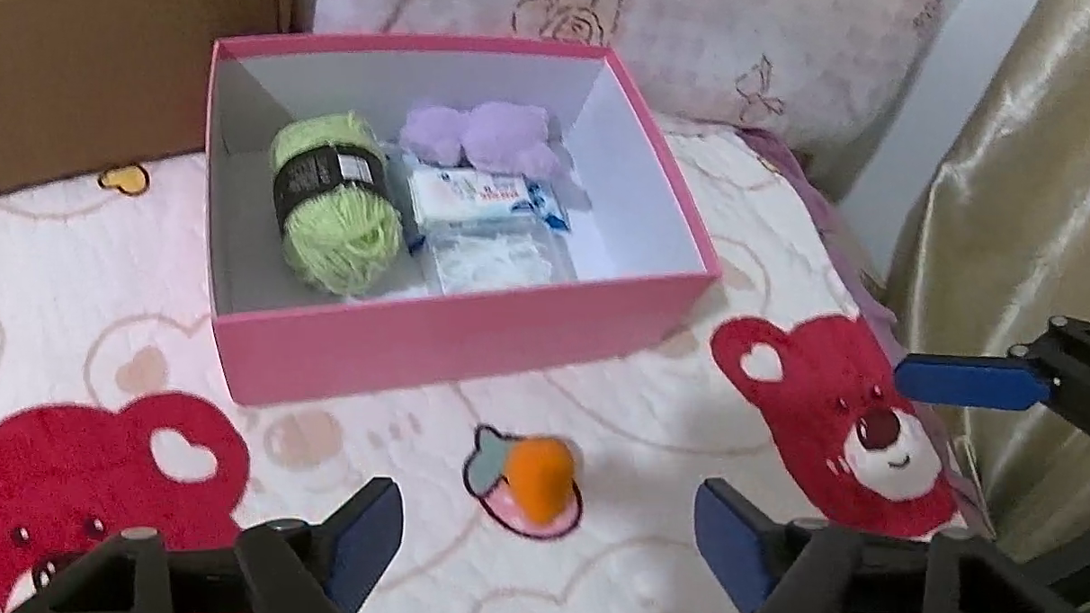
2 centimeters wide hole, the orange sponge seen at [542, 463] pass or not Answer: no
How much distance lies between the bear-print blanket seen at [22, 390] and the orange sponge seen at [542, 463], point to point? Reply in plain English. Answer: About 32.2 centimeters apart.
